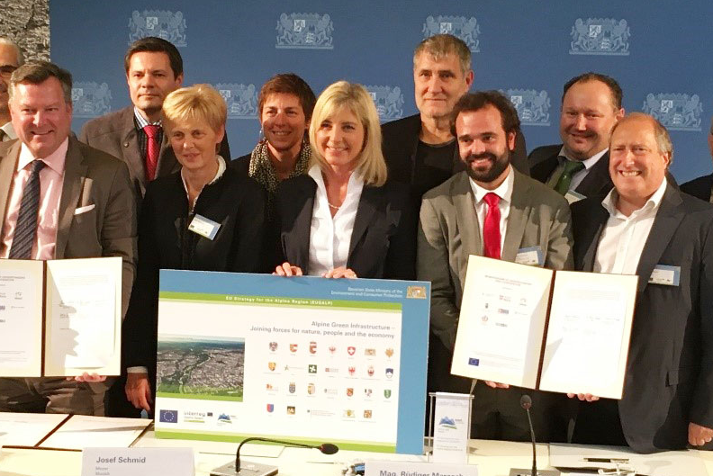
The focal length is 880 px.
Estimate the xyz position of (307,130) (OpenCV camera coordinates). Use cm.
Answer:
(-23, -50, 407)

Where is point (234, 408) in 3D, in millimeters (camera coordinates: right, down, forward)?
(-400, 561, 2902)

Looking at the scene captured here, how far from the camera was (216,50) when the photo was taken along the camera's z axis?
15.4 ft

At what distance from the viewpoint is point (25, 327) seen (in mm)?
2986

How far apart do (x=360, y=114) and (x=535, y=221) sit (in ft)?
2.52

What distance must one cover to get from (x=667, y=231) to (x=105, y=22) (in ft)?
10.3

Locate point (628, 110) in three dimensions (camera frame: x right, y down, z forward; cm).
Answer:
(141, -66, 458)

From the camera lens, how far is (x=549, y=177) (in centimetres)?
416

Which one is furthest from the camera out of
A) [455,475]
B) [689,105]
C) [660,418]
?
[689,105]

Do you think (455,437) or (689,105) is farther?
(689,105)

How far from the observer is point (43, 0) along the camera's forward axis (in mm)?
4721

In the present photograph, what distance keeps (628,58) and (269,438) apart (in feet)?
9.23

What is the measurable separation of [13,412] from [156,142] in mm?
1394

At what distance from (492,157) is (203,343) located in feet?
4.12

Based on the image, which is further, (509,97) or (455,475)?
(509,97)

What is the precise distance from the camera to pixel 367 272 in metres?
3.34

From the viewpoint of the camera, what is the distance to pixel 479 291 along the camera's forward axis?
9.59ft

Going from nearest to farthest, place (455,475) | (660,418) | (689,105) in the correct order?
(455,475)
(660,418)
(689,105)

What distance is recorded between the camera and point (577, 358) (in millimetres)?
2841

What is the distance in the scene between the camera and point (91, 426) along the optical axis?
314cm

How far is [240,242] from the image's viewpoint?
136 inches

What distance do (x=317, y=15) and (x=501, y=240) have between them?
1949 millimetres

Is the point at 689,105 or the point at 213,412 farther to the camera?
the point at 689,105
